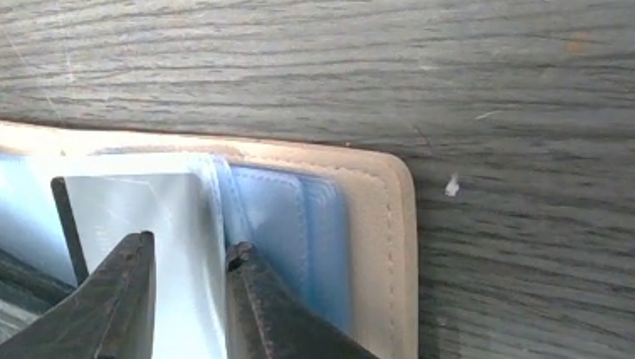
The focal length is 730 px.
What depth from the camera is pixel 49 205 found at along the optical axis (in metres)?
0.183

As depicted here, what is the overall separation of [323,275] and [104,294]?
4.6 centimetres

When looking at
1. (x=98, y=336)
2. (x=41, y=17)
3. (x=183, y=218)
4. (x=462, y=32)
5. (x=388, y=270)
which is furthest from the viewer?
(x=41, y=17)

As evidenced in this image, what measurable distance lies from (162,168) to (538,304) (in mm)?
79

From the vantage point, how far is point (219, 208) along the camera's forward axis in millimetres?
148

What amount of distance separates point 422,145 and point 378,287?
0.029m

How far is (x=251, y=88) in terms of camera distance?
0.140 metres

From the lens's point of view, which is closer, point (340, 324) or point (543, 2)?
point (543, 2)

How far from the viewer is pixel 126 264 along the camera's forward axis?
122 millimetres

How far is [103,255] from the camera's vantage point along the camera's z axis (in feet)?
0.579

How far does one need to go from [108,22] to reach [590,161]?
0.345 ft

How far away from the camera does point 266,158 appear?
14.2 centimetres

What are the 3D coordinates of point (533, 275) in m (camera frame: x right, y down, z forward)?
(0.032, 0.015, 0.117)

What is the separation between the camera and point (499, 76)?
0.110 metres

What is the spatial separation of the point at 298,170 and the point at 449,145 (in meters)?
0.030

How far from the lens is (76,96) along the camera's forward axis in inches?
6.96

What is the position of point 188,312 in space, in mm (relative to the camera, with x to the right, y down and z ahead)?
(-30, 31, 165)

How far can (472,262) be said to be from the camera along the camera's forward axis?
0.404ft

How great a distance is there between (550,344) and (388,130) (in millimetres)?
42

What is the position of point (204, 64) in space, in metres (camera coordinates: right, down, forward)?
(-0.023, -0.023, 0.145)

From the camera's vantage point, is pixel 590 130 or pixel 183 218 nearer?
pixel 590 130

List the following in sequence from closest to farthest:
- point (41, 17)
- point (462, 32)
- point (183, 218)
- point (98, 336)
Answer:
point (98, 336) → point (462, 32) → point (183, 218) → point (41, 17)
